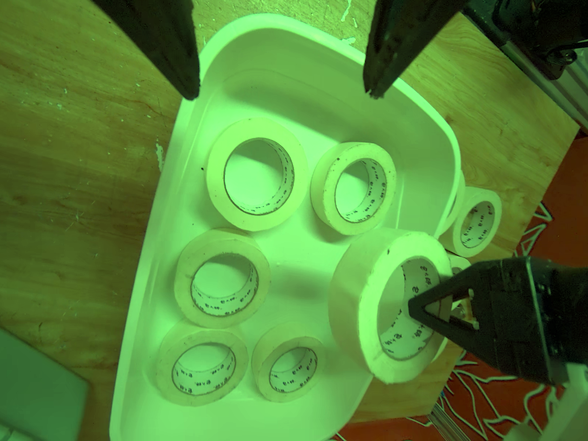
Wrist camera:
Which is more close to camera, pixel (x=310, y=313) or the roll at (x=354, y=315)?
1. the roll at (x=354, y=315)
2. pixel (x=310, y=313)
1
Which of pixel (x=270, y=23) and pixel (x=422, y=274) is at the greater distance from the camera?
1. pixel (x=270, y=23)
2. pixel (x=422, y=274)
2
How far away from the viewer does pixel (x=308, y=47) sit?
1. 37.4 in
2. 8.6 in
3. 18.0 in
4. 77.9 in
2
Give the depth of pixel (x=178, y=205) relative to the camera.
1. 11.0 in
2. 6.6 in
1
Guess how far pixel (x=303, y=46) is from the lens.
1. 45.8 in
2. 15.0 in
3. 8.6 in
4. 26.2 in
3
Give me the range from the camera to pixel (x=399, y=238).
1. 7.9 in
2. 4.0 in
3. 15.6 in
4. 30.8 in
1
